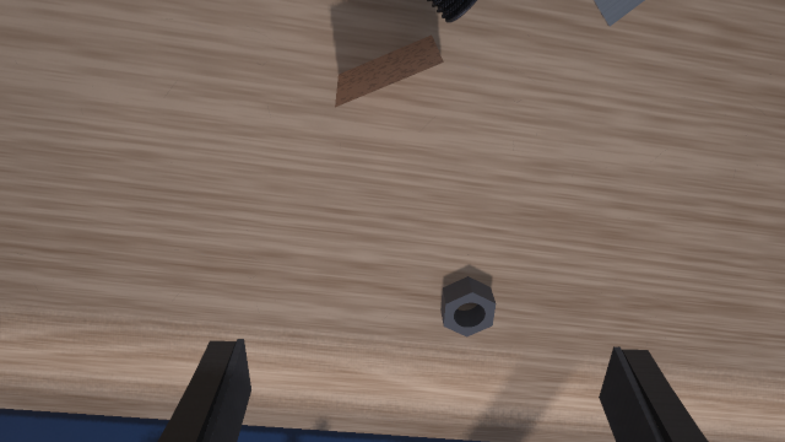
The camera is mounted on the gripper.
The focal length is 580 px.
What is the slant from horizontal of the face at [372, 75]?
90°

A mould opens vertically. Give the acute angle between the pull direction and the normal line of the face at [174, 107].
0°

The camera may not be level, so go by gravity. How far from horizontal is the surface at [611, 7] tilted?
0°

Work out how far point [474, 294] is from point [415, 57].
18.7 cm

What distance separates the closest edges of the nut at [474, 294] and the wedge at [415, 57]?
16.5 cm

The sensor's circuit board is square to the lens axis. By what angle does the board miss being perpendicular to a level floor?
59°

